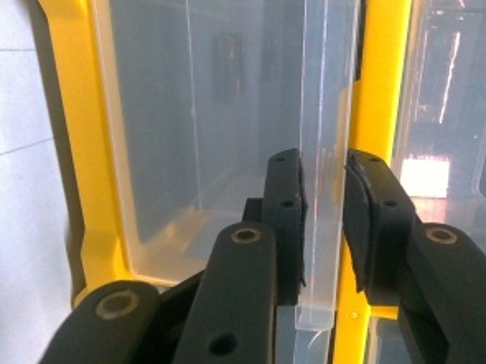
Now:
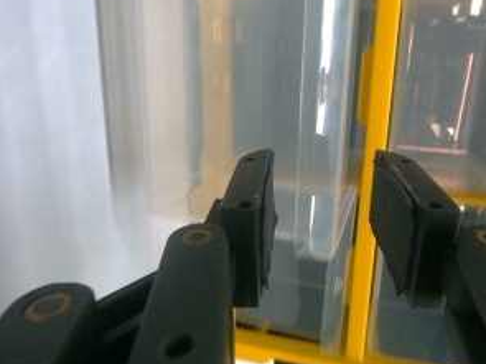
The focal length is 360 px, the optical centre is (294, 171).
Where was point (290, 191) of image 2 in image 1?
hidden
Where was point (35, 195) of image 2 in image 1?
out of view
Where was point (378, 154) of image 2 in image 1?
on the gripper
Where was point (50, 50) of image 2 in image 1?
out of view
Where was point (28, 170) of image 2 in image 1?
out of view
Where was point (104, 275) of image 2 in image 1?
out of view
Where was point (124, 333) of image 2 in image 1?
on the gripper
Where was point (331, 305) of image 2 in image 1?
out of view
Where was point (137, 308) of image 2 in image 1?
on the gripper
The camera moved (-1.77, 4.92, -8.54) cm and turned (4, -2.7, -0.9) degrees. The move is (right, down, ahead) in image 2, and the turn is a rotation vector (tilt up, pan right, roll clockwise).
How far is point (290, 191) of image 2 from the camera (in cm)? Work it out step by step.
Same point in image 1: hidden, so can't triangulate
Depth ≈ 22.3 cm
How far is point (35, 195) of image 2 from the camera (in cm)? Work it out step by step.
Same point in image 1: out of view, so can't triangulate
Depth ≈ 12.5 cm
